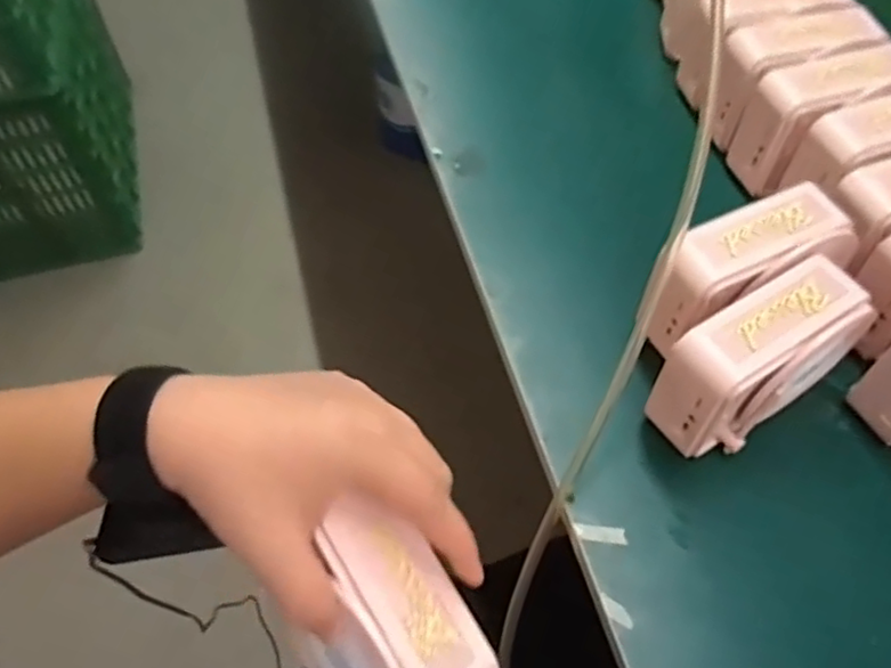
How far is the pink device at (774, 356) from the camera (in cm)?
45.7
